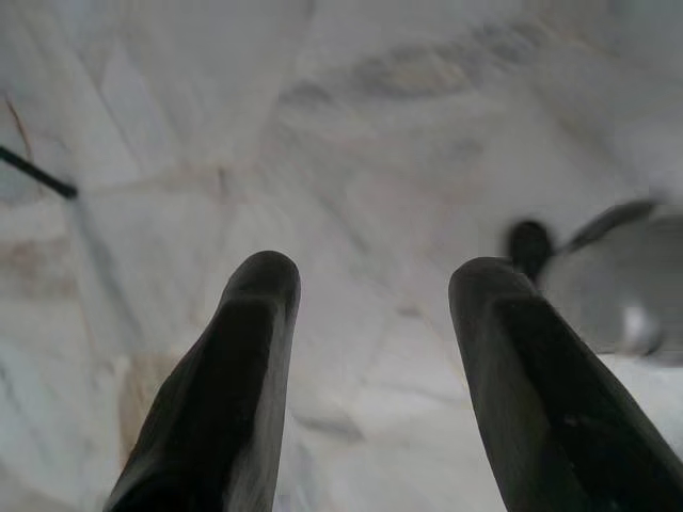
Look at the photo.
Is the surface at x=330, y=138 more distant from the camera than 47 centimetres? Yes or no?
Yes.
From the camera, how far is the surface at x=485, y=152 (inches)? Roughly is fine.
24 inches.
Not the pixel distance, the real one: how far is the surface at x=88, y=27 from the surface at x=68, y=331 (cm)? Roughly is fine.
60 centimetres.
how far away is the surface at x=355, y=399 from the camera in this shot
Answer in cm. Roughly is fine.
71 centimetres.
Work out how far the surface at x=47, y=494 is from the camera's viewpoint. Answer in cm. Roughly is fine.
93 centimetres.
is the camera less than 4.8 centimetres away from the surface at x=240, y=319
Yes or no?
No.
